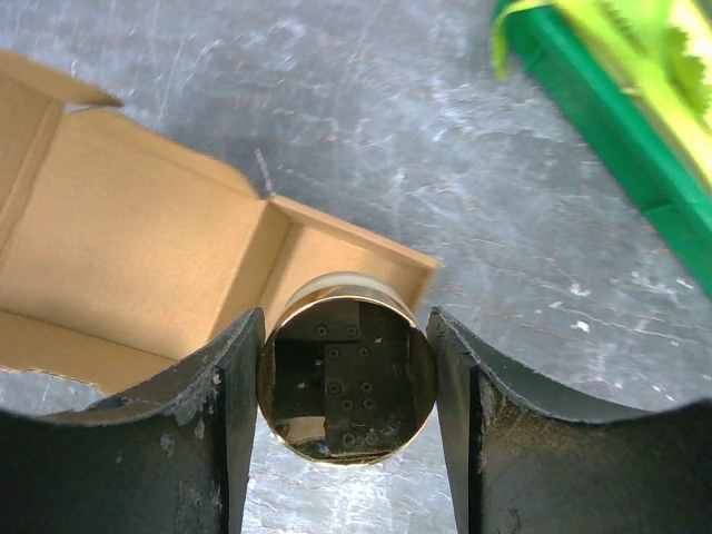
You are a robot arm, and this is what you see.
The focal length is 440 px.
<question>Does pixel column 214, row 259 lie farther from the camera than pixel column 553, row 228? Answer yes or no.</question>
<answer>no</answer>
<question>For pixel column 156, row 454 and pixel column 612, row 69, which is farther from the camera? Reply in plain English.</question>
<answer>Seen from the camera, of pixel column 156, row 454 and pixel column 612, row 69 the further one is pixel column 612, row 69.</answer>
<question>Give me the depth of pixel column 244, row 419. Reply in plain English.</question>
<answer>As far as I can tell, pixel column 244, row 419 is 4.5 in from the camera.</answer>
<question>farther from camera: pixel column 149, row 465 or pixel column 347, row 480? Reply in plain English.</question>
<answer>Between pixel column 149, row 465 and pixel column 347, row 480, the more distant from the lens is pixel column 347, row 480.</answer>
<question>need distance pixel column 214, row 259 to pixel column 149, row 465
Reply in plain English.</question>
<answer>As the crow flies, pixel column 214, row 259 to pixel column 149, row 465 is 7.3 in.</answer>
